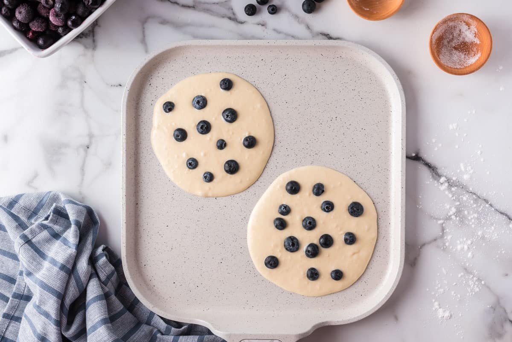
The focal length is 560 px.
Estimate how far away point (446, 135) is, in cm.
56.6
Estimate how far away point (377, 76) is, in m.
0.559
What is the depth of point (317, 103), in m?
0.557
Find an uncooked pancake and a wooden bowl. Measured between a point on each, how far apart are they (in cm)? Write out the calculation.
Uncooked pancake: pixel (312, 231), depth ≈ 54.8 cm
Wooden bowl: pixel (460, 44), depth ≈ 55.4 cm
Gap in the image plane ≈ 23.5 cm
Depth gap = 55.4 − 54.8 = 0.6 cm
Total distance = √(gap in the image plane² + depth gap²) = √(23.5² + 0.6²) = 23.5 cm
